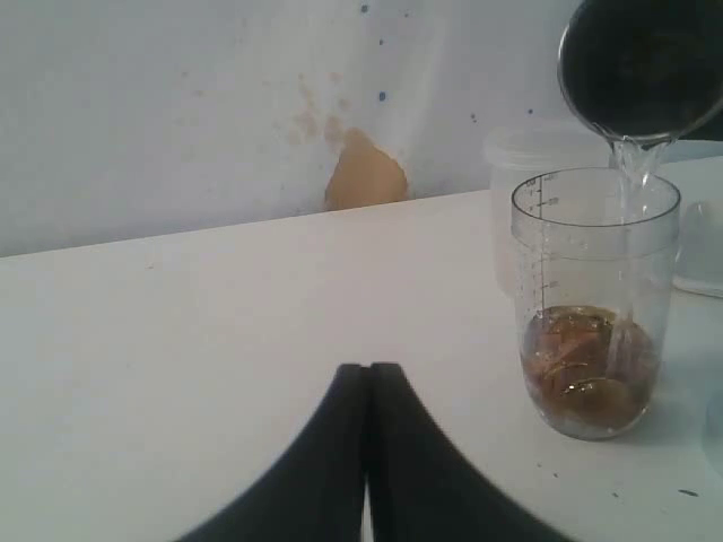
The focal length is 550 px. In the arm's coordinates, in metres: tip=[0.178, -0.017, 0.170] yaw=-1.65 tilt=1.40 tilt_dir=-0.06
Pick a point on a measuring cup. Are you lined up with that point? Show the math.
Measuring cup: at (593, 306)
Spot straight below the gripper: below the image
Error right in the image ≈ 0.109 m
Error up in the image ≈ 0.150 m
Image right, in the arm's axes = (cos(yaw), sin(yaw)) = (cos(-1.65), sin(-1.65)) = (-0.079, -0.997)
Image up, in the arm's axes = (-sin(yaw), cos(yaw)) = (0.997, -0.079)
Move = error right × image right + error up × image up = 0.109 × (-0.079, -0.997) + 0.150 × (0.997, -0.079) = (0.141, -0.121) m
New position = tip + move = (0.178, -0.017) + (0.141, -0.121) = (0.319, -0.138) m
Distance to move = √(0.141² + (-0.121)²) = 0.186 m
Lined up (within 0.02 m)? 0.186 ≥ 0.02, so no
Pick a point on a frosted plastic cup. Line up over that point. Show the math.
Frosted plastic cup: at (523, 158)
Spot straight below the gripper: below the image
Error right in the image ≈ 0.111 m
Error up in the image ≈ 0.306 m
Image right, in the arm's axes = (cos(yaw), sin(yaw)) = (cos(-1.65), sin(-1.65)) = (-0.079, -0.997)
Image up, in the arm's axes = (-sin(yaw), cos(yaw)) = (0.997, -0.079)
Move = error right × image right + error up × image up = 0.111 × (-0.079, -0.997) + 0.306 × (0.997, -0.079) = (0.296, -0.135) m
New position = tip + move = (0.178, -0.017) + (0.296, -0.135) = (0.474, -0.152) m
Distance to move = √(0.296² + (-0.135)²) = 0.325 m
Already lined up (within 0.02 m)? 0.325 ≥ 0.02, so no
